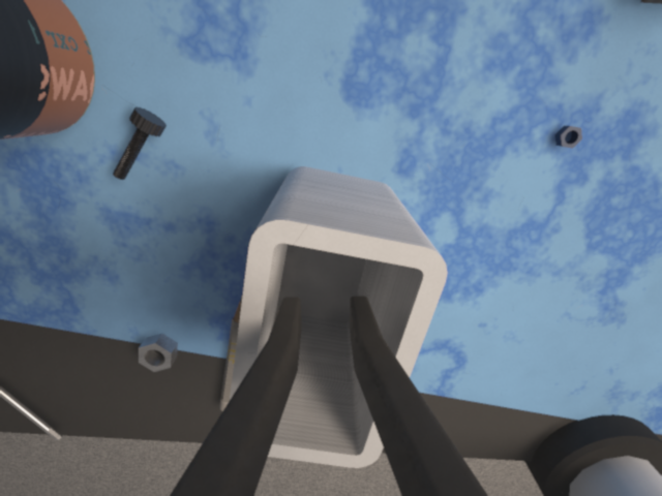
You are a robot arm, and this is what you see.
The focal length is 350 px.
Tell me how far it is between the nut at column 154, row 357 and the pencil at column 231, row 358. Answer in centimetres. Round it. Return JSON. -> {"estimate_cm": 5}
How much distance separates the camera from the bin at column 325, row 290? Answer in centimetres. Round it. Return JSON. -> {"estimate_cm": 20}
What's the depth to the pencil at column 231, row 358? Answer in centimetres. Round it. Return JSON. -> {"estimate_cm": 21}
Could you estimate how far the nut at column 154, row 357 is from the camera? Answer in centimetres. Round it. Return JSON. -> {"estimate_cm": 22}
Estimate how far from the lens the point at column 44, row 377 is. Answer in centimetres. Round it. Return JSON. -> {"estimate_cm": 23}
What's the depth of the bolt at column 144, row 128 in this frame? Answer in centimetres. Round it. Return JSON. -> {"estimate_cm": 16}
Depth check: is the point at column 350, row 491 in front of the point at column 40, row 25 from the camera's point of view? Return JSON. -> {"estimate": false}
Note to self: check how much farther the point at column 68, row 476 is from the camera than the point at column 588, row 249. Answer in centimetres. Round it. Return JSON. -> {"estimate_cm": 134}
